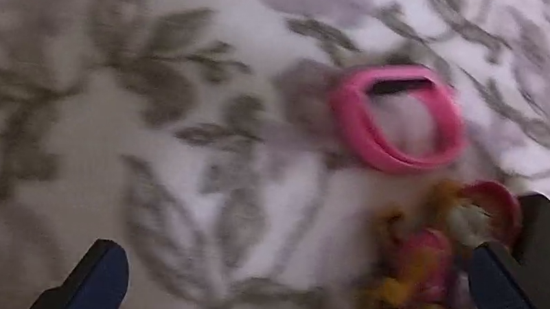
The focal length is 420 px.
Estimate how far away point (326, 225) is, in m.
0.165
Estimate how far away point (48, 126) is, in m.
0.142
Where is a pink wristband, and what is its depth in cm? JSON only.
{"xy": [360, 130], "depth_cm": 17.1}
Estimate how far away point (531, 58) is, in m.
0.249
